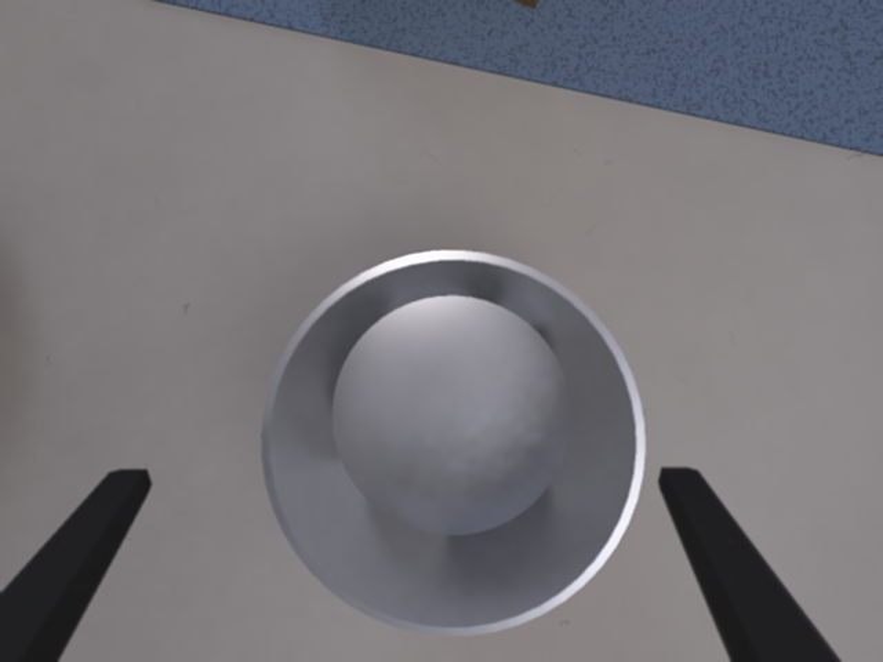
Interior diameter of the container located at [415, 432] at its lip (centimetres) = 8.8
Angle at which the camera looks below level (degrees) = 89
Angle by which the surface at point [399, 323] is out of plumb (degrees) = 90
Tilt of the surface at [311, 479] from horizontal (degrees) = 86
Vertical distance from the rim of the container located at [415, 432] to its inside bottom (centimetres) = 5.3
